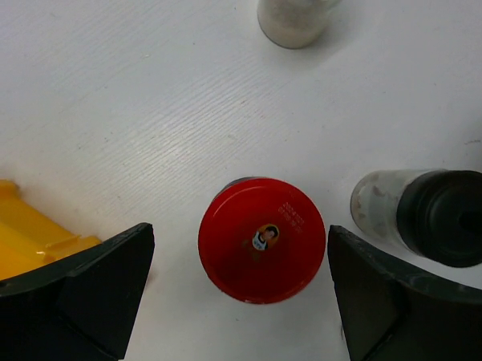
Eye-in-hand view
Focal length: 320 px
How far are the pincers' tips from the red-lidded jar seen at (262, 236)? The fingertips are 1.7 cm from the red-lidded jar seen at (262, 236).
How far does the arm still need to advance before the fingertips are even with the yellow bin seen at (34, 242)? Close to 2.7 cm.
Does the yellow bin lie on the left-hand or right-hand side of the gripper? Confirmed: left.
